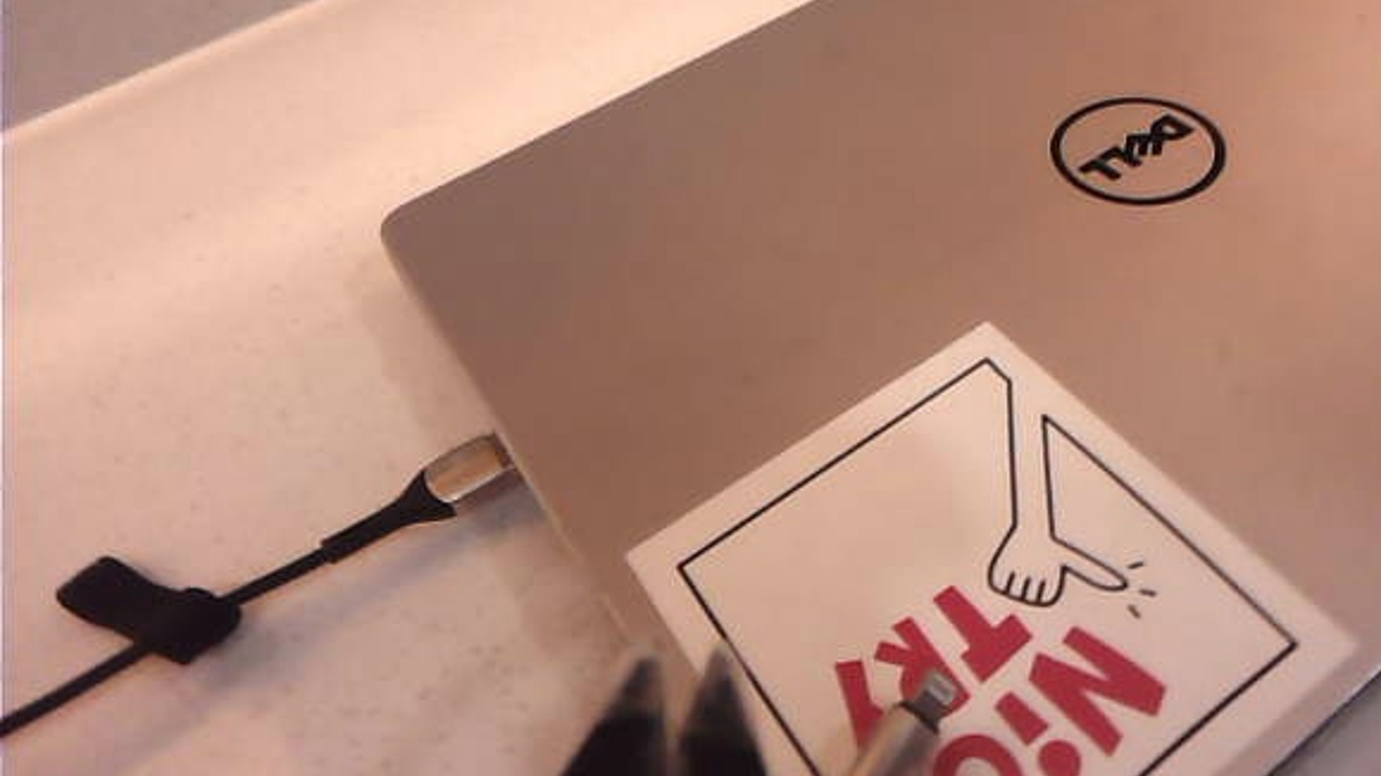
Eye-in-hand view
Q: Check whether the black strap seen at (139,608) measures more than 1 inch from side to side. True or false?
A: false
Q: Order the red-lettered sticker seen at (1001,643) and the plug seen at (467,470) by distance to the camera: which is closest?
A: the red-lettered sticker
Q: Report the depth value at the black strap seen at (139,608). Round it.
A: 0.23 metres
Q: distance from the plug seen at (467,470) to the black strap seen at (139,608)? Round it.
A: 0.08 metres
